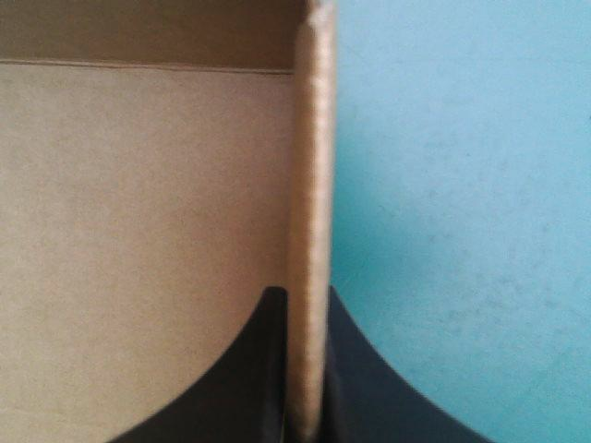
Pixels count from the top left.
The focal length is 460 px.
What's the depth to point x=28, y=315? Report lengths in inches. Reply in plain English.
From the viewpoint of this photo, point x=28, y=315 is 7.2 inches away.
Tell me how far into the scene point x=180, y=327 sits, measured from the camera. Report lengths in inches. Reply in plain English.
Judging by eye, point x=180, y=327 is 6.9 inches from the camera.
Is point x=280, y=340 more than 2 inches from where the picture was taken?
Yes.
